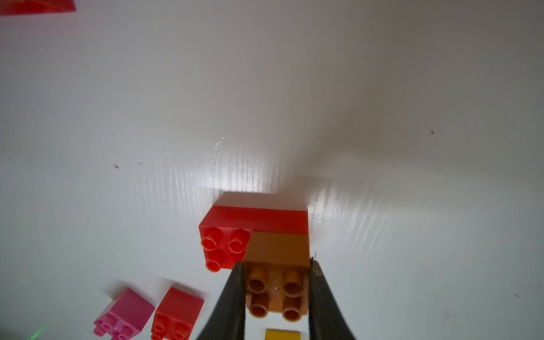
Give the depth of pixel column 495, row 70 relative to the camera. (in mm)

Roughly 83 millimetres

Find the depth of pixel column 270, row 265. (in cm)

Roughly 8.5 centimetres

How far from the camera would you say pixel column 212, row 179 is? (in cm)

Roughly 11.4 centimetres

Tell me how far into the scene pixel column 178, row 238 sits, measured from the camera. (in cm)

Roughly 13.4 centimetres

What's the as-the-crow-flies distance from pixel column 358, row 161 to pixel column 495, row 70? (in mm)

Roughly 66 millimetres

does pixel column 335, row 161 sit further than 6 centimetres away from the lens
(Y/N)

Y

